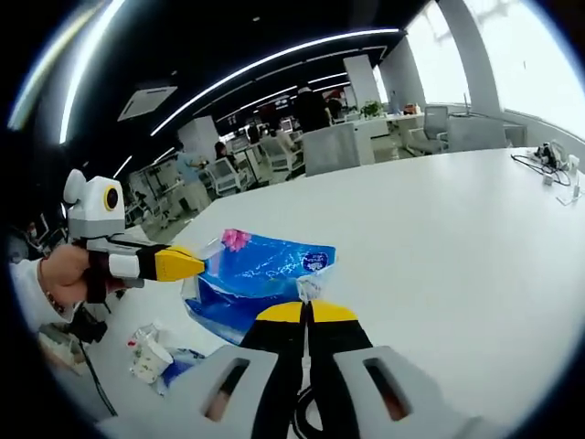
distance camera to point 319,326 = 0.077 m
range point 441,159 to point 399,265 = 0.660 m
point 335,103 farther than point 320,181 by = 4.155 m
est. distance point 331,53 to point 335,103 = 1.601 m
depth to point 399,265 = 0.323 m
